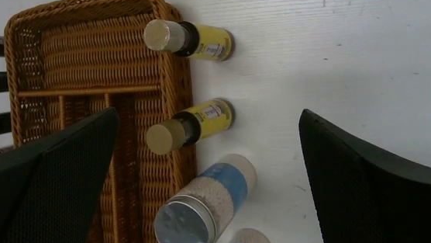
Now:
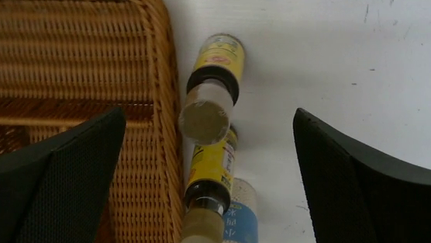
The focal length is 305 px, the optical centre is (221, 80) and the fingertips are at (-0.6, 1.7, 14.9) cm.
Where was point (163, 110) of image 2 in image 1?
[167, 77]
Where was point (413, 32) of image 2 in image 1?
[367, 8]
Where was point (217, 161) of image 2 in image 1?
[199, 108]
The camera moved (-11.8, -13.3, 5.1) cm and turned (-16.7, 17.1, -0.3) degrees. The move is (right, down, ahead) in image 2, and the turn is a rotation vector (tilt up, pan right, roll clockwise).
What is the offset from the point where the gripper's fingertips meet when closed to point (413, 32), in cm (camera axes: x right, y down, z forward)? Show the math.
Same point in image 1: (367, 8)
Lens distortion: small
Without the rotation = (367, 8) rotated by (16.7, -17.1, 0.3) degrees = (277, -83)
Disparity in x = 277 - 413 = -136 px
Pixels from centre = 277 - 221 = 56 px
Depth = (focal length * move right - pixels from centre * move ahead) / disparity = (305 * (-11.8) - 56 * 5.1) / (-136) = (-3599 - 285.6) / (-136) = -3884.6 / (-136) = 28.6 cm
Right of the camera ≈ 18.3 cm
Down from the camera ≈ -4.6 cm
Offset = (right, down, depth) - fingertips = (18.3, -4.6, 28.6) - (-0.6, 1.7, 14.9) = (18.9, -6.3, 13.7) cm
Would closing now pinch that exact spot? no
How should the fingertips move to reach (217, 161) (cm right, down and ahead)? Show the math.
Same point in image 1: (199, 108)
Lens distortion: small
Without the rotation = (199, 108) rotated by (16.7, -17.1, 0.3) degrees = (101, 16)
Disparity in y = 16 - 161 = -145 px
Pixels from centre = 16 - 80 = -64 px
Depth = (focal length * move down - pixels from centre * move ahead) / disparity = (305 * (-13.3) - (-64) * 5.1) / (-145) = (-4056.5 - (-326.4)) / (-145) = -3730.1 / (-145) = 25.7 cm
Right of the camera = (x - centre x) * depth / focal length = (217 - 221) * 25.7 / 305 = -0.3 cm
Down from the camera = (y - centre y) * depth / focal length = (161 - 80) * 25.7 / 305 = 6.8 cm
Offset = (right, down, depth) - fingertips = (-0.3, 6.8, 25.7) - (-0.6, 1.7, 14.9) = (0.3, 5.1, 10.8) cm
Would closing now pinch that exact spot? no
